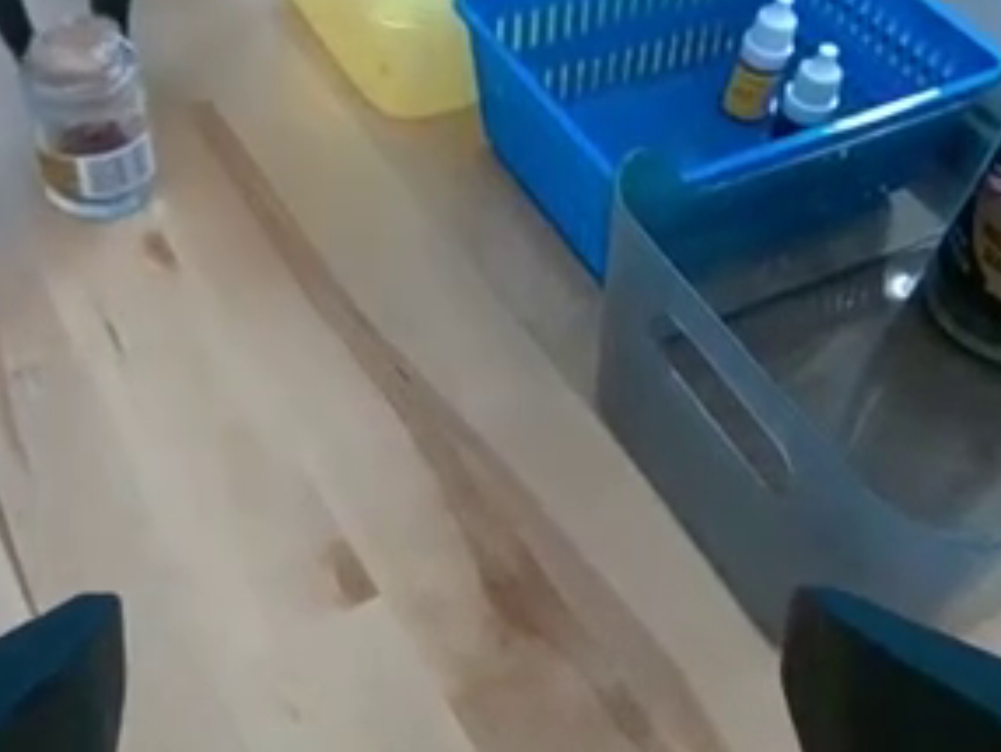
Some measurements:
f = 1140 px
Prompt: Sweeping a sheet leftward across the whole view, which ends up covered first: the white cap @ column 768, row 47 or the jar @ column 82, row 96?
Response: the white cap

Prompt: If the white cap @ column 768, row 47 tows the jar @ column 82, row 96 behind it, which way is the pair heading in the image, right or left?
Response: right

